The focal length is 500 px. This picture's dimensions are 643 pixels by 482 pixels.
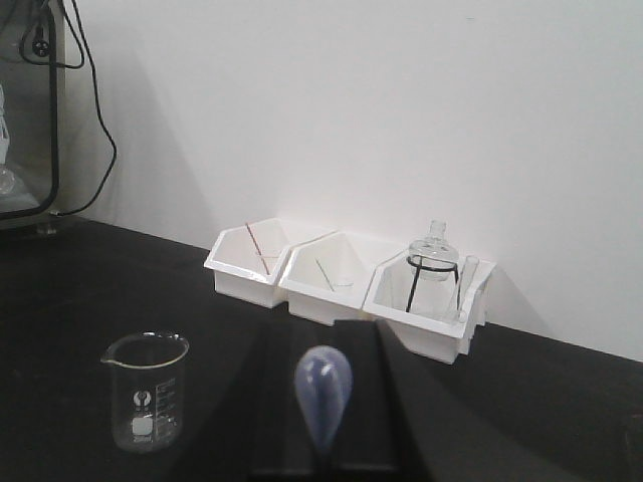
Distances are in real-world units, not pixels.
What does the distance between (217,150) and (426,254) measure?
60.1cm

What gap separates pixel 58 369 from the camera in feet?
2.109

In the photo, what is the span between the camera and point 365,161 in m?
0.995

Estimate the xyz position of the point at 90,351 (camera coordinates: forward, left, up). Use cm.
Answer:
(69.3, 31.9, -17.7)

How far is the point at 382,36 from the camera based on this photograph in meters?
0.940

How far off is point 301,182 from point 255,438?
100.1 centimetres

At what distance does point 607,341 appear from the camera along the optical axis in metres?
0.836

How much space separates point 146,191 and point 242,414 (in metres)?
1.297

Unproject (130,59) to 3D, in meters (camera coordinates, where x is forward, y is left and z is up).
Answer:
(1.253, 0.479, 0.415)

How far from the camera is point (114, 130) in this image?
1319 millimetres

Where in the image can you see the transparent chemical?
(323, 394)

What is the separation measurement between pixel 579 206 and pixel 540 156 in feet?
0.342

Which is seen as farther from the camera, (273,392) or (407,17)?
(407,17)

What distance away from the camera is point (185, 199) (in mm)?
1241

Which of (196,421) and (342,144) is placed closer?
(196,421)

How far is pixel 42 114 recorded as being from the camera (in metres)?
1.169

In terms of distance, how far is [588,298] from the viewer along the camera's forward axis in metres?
0.840

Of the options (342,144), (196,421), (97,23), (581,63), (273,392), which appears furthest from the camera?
(97,23)
